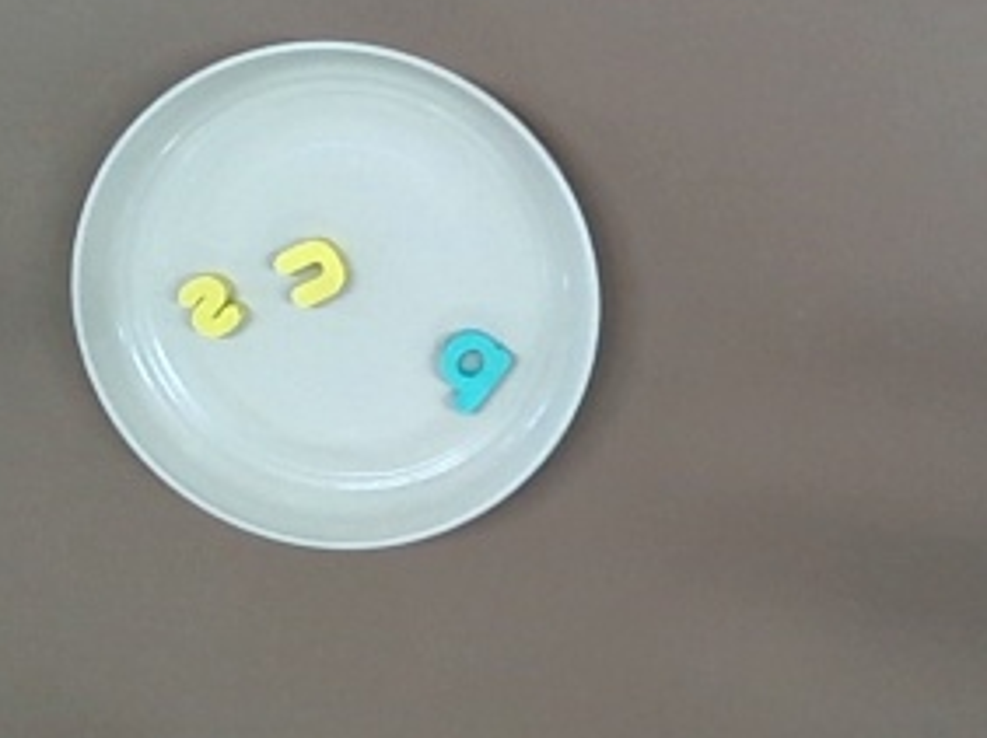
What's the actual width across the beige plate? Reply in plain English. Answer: The breadth of the beige plate is about 20.1 centimeters.
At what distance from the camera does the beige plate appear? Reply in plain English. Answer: Relative to the camera, the beige plate sits at a depth of 54.9 centimeters.
